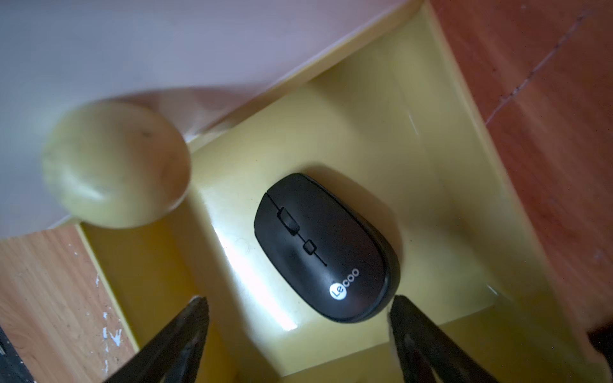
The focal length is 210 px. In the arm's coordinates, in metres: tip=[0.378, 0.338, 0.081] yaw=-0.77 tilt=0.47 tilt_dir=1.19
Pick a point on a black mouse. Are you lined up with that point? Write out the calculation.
Black mouse: pixel (322, 248)
Spot straight below the gripper: (312, 280)
Offset right in the image ≈ 0.006 m
Offset up in the image ≈ 0.017 m
Image right, in the arm's axes = (cos(yaw), sin(yaw)) = (cos(-0.77), sin(-0.77)) = (0.718, -0.696)
Image up, in the arm's axes = (-sin(yaw), cos(yaw)) = (0.696, 0.718)
Move = offset right · image right + offset up · image up = 0.006 · (0.718, -0.696) + 0.017 · (0.696, 0.718) = (0.016, 0.008) m
Goal = tip + move = (0.378, 0.338) + (0.016, 0.008) = (0.394, 0.346) m
Distance to move = √(0.016² + 0.008²) = 0.018 m
Lined up (within 0.02 m)? 0.018 < 0.02, so yes
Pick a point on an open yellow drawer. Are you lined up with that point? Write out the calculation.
Open yellow drawer: pixel (427, 146)
Spot straight below the gripper: (312, 280)
Offset right in the image ≈ 0.068 m
Offset up in the image ≈ 0.074 m
Image right, in the arm's axes = (cos(yaw), sin(yaw)) = (cos(-0.77), sin(-0.77)) = (0.718, -0.696)
Image up, in the arm's axes = (-sin(yaw), cos(yaw)) = (0.696, 0.718)
Move = offset right · image right + offset up · image up = 0.068 · (0.718, -0.696) + 0.074 · (0.696, 0.718) = (0.100, 0.006) m
Goal = tip + move = (0.378, 0.338) + (0.100, 0.006) = (0.478, 0.344) m
Distance to move = √(0.100² + 0.006²) = 0.100 m
Lined up (within 0.02 m)? 0.100 ≥ 0.02, so no
